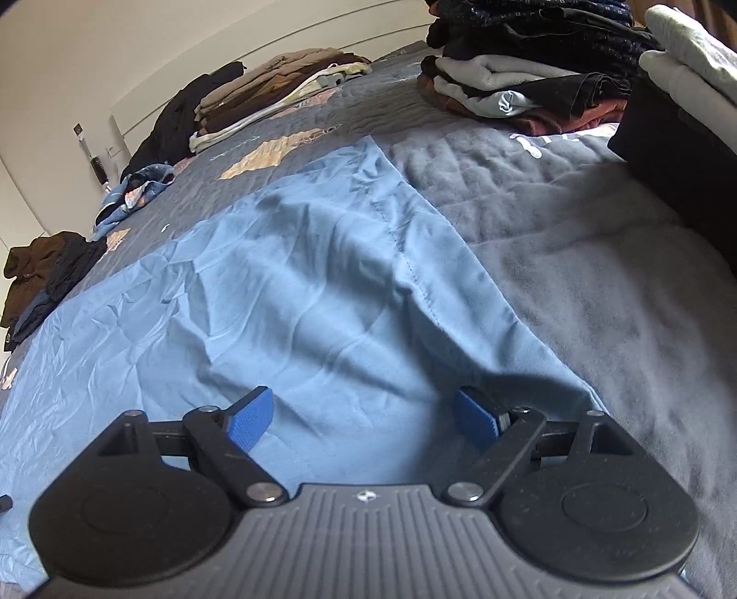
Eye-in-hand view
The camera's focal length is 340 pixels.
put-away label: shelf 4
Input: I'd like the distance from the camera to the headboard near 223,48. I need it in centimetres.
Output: Somewhere near 114.6 centimeters.
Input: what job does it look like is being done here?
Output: it looks like laundry is being folded and stacked on a bed.
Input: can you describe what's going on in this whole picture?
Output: a light blue cloth is spread out over grey bedding, with a black two-fingered gripper in front of it. piles of folded clothes in dark, brown and white shades sit around the edges. there's a pale wall in the background.
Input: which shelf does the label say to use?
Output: shelf 4
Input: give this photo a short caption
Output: gripper facing a blue cloth on a bed
